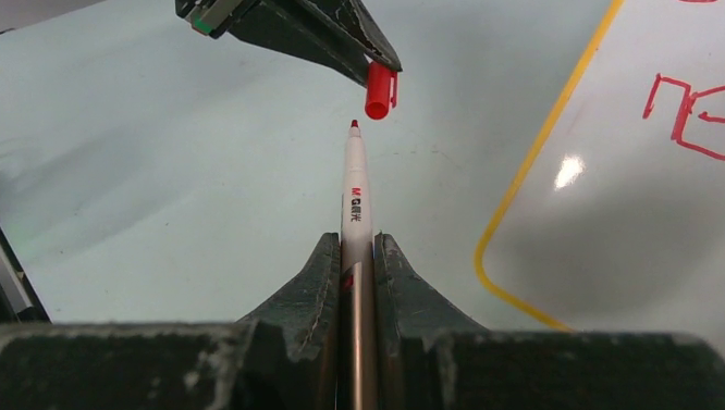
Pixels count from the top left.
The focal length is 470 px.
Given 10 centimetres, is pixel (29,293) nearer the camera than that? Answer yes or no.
no
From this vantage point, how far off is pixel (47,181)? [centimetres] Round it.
roughly 36 centimetres
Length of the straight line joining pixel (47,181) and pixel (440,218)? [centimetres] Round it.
roughly 31 centimetres
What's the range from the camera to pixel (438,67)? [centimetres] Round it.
roughly 48 centimetres
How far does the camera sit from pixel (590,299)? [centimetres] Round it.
roughly 30 centimetres
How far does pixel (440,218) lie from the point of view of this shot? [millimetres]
roughly 373 millimetres
